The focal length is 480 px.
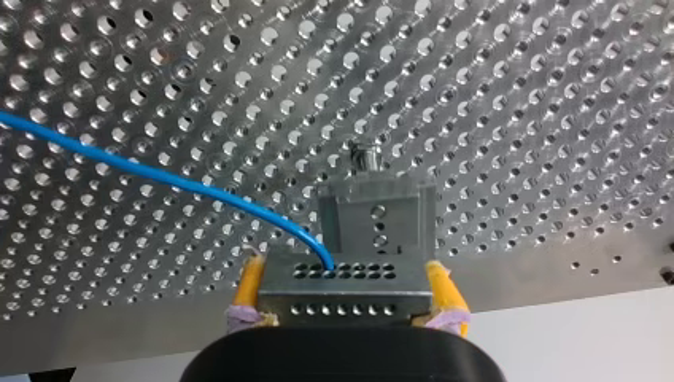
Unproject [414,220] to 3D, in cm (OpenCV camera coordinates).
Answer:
(2.8, 0.6, 17.8)

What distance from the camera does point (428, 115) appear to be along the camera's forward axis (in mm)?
279

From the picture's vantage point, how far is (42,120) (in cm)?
27.5

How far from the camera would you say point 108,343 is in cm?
38.9

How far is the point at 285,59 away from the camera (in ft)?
0.842

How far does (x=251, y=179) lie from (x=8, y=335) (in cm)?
25.3

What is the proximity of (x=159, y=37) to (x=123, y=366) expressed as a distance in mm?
301

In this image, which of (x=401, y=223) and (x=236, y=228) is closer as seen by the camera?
(x=401, y=223)

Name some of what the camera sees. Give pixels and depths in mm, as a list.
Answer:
- short stud (363, 156): 283 mm
- connector (342, 287): 115 mm
- grey block (379, 210): 176 mm

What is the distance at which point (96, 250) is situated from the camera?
33.1cm

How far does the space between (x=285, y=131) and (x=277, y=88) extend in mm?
27

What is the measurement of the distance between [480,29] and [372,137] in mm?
82

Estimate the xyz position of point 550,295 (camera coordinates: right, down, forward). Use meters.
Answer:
(0.161, 0.069, 0.366)

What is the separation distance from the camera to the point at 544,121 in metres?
0.281

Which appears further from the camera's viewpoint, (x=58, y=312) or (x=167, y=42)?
(x=58, y=312)

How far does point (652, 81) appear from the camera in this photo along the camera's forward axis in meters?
0.268

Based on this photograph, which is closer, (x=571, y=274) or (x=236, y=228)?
(x=236, y=228)

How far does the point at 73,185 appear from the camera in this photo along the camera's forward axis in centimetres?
30.0
